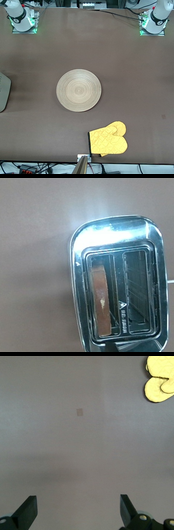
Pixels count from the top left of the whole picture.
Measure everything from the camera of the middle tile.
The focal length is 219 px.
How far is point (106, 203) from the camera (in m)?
0.52
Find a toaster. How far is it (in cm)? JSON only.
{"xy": [119, 226], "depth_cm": 34.7}
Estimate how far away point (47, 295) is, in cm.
55.0
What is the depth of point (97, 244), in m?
0.35
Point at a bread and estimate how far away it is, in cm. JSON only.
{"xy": [101, 300], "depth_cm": 32.0}
